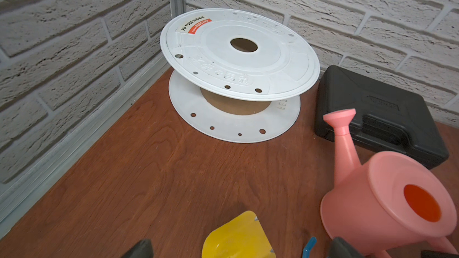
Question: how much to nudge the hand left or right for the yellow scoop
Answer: Left by 0.6 centimetres.

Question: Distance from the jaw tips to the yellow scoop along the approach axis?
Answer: 8.9 centimetres.

